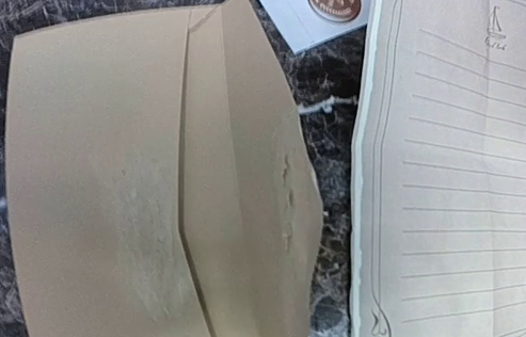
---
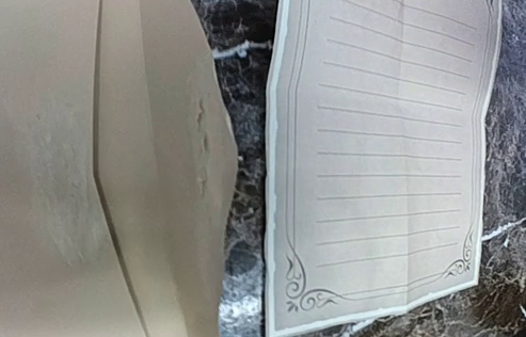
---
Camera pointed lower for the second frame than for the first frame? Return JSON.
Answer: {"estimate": "yes"}
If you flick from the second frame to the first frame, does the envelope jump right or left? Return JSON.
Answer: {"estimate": "right"}
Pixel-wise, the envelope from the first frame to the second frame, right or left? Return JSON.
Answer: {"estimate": "left"}
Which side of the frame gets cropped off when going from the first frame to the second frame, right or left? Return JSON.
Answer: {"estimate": "left"}
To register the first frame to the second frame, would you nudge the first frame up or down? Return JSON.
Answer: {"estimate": "up"}
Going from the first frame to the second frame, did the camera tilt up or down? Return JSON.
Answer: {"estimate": "down"}
